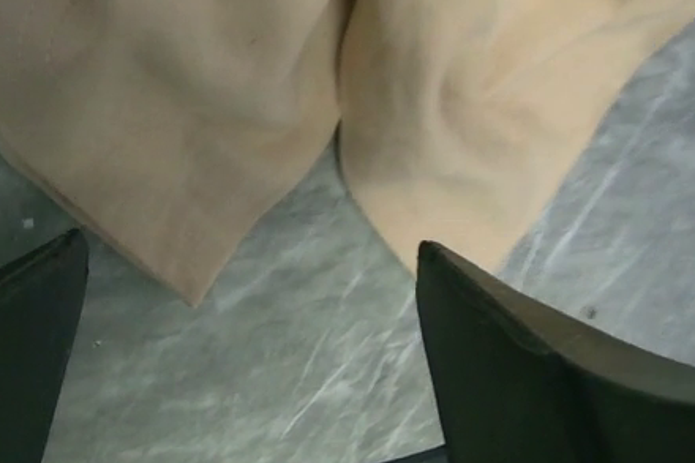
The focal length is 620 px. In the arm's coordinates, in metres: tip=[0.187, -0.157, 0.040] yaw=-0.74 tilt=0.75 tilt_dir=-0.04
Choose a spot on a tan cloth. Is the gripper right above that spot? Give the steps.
Tan cloth: at (169, 43)
Where the gripper would land: (191, 204)
Gap right in the picture ≈ -0.008 m
Gap up in the picture ≈ 0.047 m
Picture right, in the arm's axes = (cos(yaw), sin(yaw)) = (cos(-0.74), sin(-0.74)) = (0.738, -0.674)
Picture up, in the arm's axes = (-sin(yaw), cos(yaw)) = (0.674, 0.738)
Move = gap right × picture right + gap up × picture up = -0.008 × (0.738, -0.674) + 0.047 × (0.674, 0.738) = (0.026, 0.040) m
Goal = tip + move = (0.187, -0.157) + (0.026, 0.040) = (0.213, -0.117) m
Length of the move = √(0.026² + 0.040²) = 0.048 m
Lined up (within 0.02 m)? 0.048 ≥ 0.02, so no
